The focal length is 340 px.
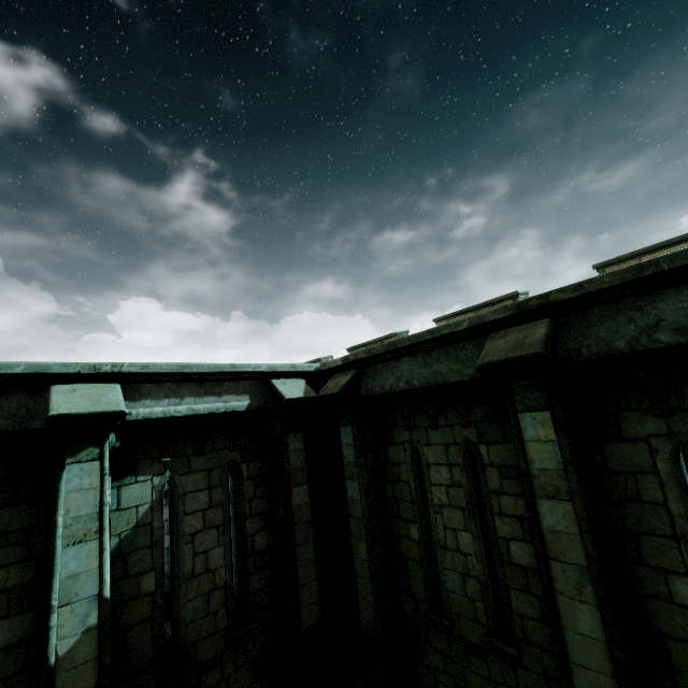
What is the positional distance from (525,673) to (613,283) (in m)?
4.73

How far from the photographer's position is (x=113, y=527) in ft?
15.4

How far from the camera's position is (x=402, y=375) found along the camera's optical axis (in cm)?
560

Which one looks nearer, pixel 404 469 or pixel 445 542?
pixel 445 542

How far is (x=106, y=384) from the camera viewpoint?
15.5 feet

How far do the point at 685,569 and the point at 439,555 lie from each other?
2.85 m

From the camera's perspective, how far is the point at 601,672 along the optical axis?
10.8ft

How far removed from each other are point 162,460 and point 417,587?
4434mm

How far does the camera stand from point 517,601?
4316 mm

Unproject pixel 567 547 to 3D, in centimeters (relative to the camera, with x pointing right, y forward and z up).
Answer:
(229, 354, -209)

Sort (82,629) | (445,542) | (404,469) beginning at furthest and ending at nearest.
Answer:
(404,469) → (445,542) → (82,629)

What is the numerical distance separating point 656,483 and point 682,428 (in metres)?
0.60

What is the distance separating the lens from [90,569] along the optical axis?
4105 mm

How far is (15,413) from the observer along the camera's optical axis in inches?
164

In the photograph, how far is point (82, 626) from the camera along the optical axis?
395 cm

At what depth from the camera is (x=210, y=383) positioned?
5750 millimetres

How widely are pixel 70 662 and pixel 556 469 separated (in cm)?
574

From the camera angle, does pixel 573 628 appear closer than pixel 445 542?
Yes

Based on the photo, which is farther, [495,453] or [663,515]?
[495,453]

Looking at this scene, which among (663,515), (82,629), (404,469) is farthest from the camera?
(404,469)

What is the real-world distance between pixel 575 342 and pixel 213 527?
5.74 m

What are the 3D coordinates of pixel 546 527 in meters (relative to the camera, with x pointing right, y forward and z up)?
(2.17, 3.69, -1.97)

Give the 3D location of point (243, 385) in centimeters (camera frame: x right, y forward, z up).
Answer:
(-179, 612, -74)
